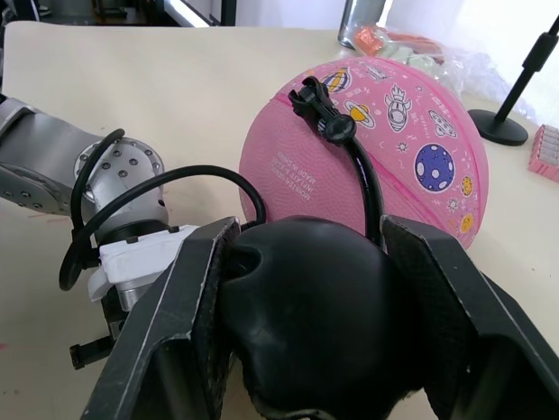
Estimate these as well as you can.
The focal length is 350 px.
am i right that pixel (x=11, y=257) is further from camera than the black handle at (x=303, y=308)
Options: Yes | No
Yes
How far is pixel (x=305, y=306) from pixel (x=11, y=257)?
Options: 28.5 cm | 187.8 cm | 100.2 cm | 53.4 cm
28.5 cm
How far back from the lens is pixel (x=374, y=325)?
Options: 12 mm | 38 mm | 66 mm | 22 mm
66 mm
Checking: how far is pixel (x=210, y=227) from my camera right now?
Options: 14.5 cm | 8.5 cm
8.5 cm
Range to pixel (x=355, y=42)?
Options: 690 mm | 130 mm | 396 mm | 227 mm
690 mm
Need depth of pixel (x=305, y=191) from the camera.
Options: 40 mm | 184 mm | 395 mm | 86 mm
184 mm
